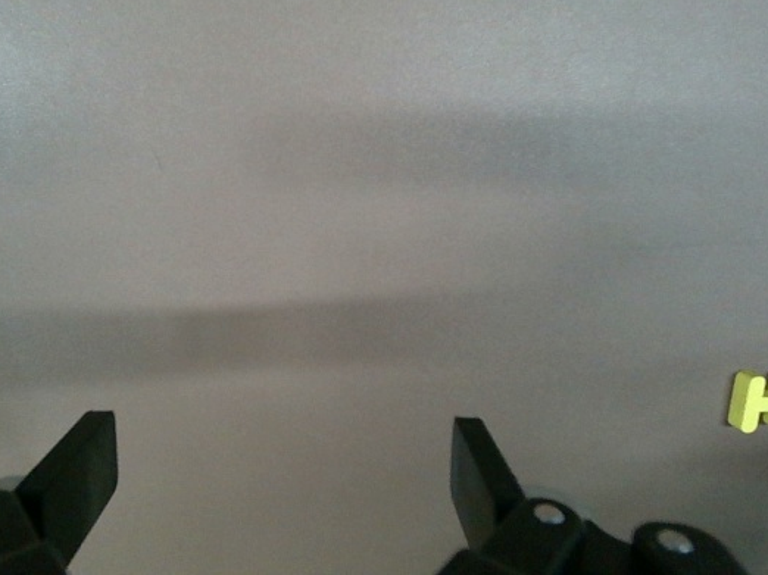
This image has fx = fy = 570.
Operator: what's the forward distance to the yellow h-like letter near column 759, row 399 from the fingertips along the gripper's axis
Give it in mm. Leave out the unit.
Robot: 122
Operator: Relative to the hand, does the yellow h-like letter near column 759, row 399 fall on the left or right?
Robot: right
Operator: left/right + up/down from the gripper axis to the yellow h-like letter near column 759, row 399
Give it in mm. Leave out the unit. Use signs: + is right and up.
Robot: 234, -36
